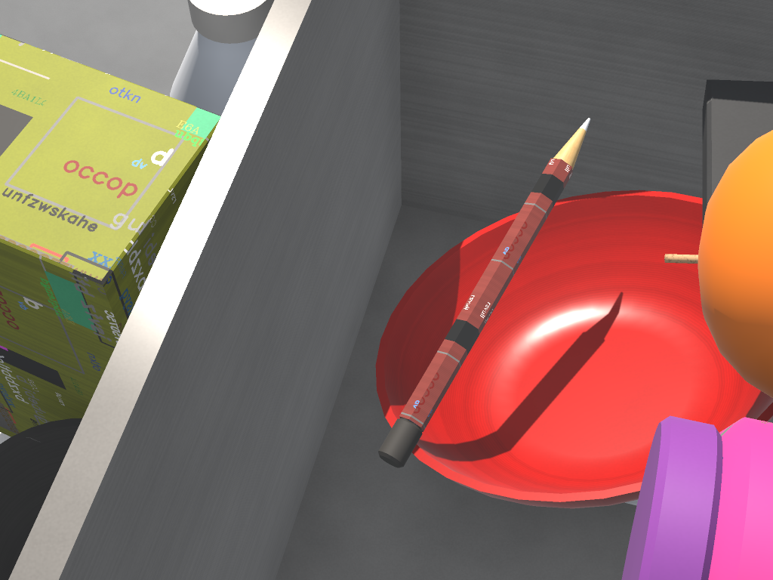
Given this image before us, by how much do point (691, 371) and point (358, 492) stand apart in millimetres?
155

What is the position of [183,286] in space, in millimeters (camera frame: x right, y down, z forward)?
(-50, -1, 305)

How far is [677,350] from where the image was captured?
43.0 centimetres

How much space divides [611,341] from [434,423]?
0.239 ft

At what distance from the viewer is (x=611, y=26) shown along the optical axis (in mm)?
464

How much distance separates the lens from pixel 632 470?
396 millimetres

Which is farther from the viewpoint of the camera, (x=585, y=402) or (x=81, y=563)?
(x=585, y=402)

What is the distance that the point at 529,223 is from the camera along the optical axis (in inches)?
16.15

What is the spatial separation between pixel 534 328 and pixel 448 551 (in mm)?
102

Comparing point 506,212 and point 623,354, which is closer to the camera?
point 623,354

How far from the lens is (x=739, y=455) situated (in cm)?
29.1

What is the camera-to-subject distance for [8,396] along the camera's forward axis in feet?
1.593

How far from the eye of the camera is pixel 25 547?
26.9cm

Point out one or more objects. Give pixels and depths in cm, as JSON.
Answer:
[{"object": "bowl", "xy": [568, 353], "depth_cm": 44.4}]

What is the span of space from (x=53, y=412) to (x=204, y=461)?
143 mm

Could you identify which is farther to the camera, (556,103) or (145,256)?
(556,103)

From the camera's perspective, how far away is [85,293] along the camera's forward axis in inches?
14.68

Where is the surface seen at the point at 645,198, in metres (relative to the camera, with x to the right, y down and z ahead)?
(0.093, -0.033, 0.450)
